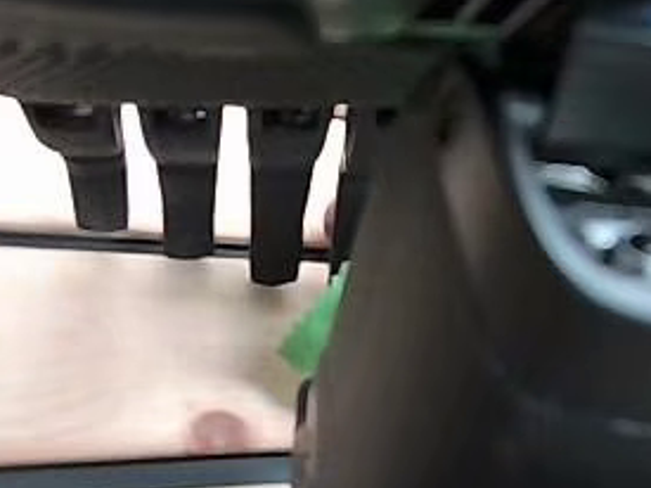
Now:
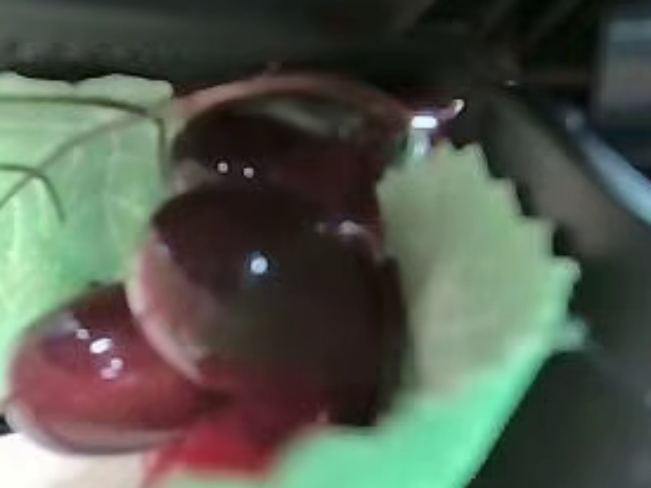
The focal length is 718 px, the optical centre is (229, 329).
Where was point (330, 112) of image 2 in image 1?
moved
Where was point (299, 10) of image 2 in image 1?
on the gripper
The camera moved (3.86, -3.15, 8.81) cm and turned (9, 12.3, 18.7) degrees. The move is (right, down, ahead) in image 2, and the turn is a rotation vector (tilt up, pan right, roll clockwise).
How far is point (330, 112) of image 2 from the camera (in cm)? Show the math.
In image 1: it moved, so can't triangulate
Depth by eye ~ 6.5 cm
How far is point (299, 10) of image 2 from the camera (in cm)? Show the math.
In image 1: it moves with the camera, so can't triangulate
Depth by eye ~ 5.4 cm
